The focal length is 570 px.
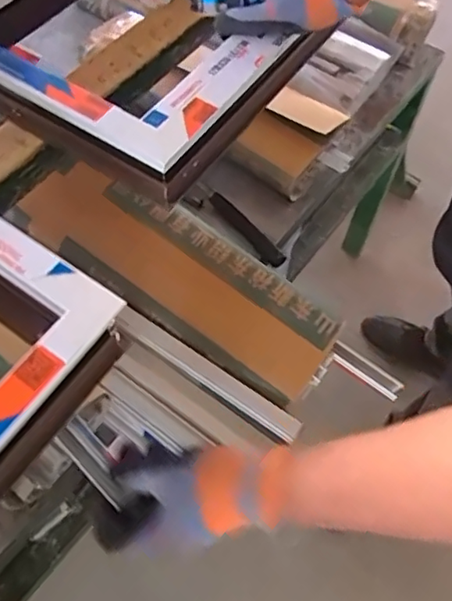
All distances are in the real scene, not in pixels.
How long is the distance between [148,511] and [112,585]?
80.5 centimetres

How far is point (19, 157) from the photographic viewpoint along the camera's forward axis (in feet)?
1.74

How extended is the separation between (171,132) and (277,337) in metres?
0.26

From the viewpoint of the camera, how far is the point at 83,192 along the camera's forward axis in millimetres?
649

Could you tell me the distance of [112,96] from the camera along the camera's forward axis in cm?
58.2

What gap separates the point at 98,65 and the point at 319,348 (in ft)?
1.27

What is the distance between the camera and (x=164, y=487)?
1.444 feet

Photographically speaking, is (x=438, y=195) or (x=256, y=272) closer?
(x=256, y=272)

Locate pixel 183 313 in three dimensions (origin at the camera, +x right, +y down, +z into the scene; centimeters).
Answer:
(-4.8, 1.2, 62.3)

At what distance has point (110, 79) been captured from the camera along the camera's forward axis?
58.3cm

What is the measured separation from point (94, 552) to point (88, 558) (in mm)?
16

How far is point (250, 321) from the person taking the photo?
2.048ft

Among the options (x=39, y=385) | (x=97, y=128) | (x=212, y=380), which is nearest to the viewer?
(x=39, y=385)

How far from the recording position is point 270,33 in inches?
20.39

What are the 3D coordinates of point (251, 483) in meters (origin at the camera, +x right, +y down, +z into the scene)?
(0.017, 0.128, 0.425)

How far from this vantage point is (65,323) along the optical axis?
14.81 inches

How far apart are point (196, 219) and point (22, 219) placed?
0.21 metres

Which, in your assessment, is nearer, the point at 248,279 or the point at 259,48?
the point at 259,48

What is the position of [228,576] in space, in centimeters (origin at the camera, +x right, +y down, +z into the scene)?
(0.1, 54.2, 120.7)

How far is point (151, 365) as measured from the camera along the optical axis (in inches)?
23.70

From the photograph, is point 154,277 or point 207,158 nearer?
point 207,158

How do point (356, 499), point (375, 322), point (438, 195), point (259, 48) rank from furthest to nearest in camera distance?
point (438, 195) > point (375, 322) > point (259, 48) > point (356, 499)

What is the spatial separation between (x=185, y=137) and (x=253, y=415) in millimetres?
287
